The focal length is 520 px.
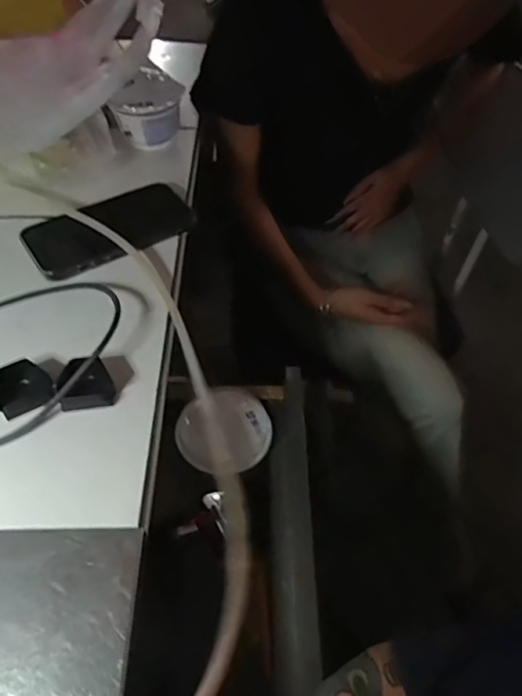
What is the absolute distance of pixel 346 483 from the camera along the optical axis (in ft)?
3.512

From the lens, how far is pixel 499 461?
4.775 ft

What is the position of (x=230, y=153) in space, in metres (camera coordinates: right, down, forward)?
(-0.040, -0.261, 0.699)

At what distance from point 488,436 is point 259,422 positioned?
1.194 metres

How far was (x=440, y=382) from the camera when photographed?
697 mm

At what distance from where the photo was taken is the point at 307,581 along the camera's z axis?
38.8cm

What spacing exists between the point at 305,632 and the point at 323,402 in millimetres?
788

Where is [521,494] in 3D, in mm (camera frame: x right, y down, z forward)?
(725, 407, 1452)

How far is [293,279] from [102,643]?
0.559 metres

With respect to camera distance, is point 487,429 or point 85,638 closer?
point 85,638

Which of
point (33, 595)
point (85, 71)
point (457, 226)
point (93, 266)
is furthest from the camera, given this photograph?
point (457, 226)

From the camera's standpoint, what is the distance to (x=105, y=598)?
28.5 cm

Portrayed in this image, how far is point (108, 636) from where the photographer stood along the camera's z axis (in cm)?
27.3

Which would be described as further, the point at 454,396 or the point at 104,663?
the point at 454,396

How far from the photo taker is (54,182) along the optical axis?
0.536 metres

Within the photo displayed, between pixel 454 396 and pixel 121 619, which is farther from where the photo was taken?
pixel 454 396

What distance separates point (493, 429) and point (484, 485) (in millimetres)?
164

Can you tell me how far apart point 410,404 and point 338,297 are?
0.180 m

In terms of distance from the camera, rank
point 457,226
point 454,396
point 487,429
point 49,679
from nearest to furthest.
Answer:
1. point 49,679
2. point 454,396
3. point 457,226
4. point 487,429

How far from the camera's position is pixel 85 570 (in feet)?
0.968

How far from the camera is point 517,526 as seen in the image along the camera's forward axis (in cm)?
146.4

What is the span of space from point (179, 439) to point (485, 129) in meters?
0.706

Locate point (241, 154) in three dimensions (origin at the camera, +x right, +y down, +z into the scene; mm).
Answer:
(-27, -261, 704)
